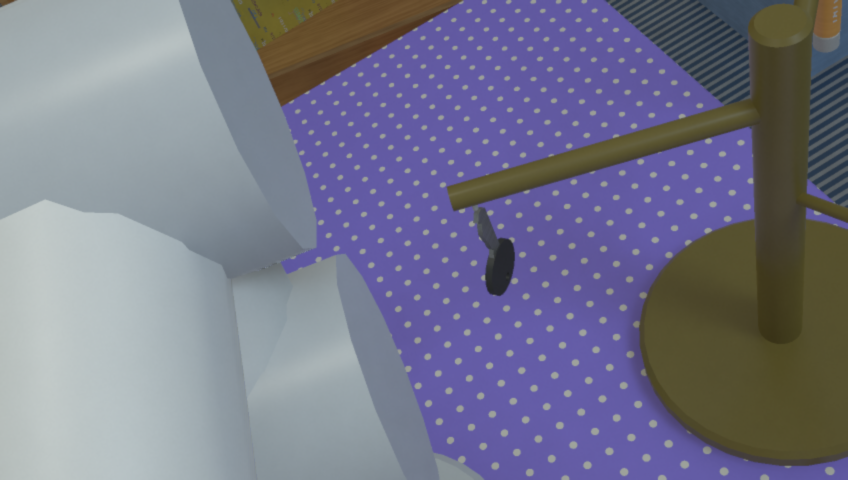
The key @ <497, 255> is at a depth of forty-two centimetres.
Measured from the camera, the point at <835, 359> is forty-nine centimetres away.
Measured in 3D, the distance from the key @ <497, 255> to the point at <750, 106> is twelve centimetres.
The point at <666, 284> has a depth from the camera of fifty-four centimetres.
